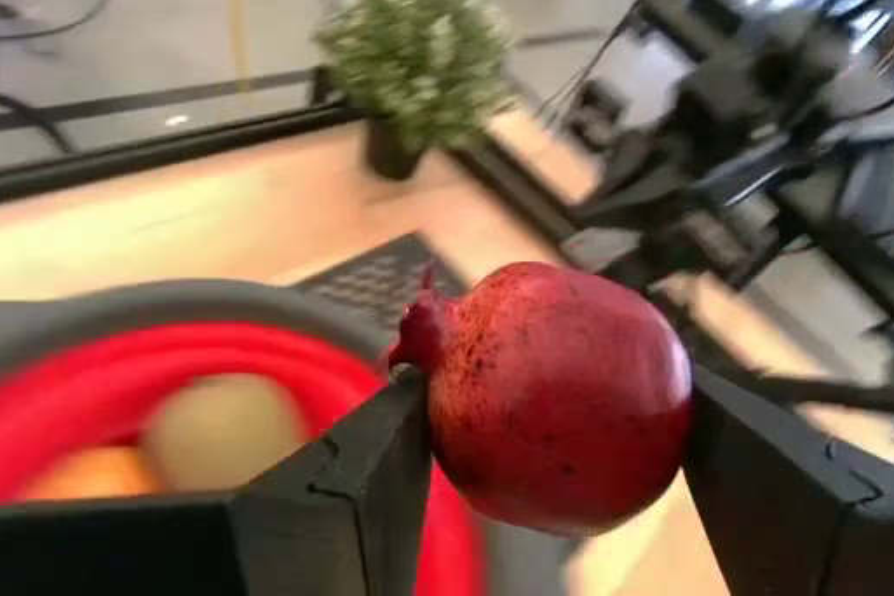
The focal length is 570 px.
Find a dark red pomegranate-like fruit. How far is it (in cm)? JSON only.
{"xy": [553, 359], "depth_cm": 8.3}
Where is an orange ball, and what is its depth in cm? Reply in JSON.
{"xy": [103, 473], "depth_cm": 18.9}
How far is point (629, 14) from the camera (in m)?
1.100
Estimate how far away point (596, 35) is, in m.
3.643
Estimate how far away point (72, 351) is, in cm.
18.8
